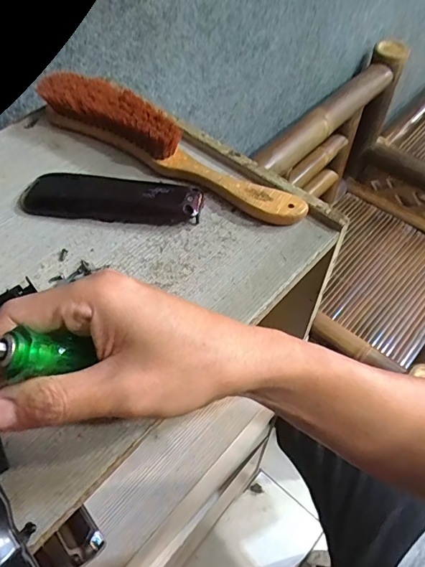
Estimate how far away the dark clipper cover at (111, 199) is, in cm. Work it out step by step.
Opposite edges: (22, 193), (201, 208)
Real size parallel to the image plane: about 14.3 cm
Size in the image = sqrt((201 - 22)^2 + (208 - 193)^2) = 180 px
Focal length: about 440 px
Distance from the camera = focal length * real size / size in the image = 440 * 14.3 / 180 = 35.0 cm
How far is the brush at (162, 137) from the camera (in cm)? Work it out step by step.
Opposite edges: (39, 81), (308, 210)
Real size parallel to the image plane: about 25.1 cm
Size in the image = sqrt((308 - 39)^2 + (210 - 81)^2) = 298 px
Distance from the camera = focal length * real size / size in the image = 440 * 25.1 / 298 = 37.1 cm
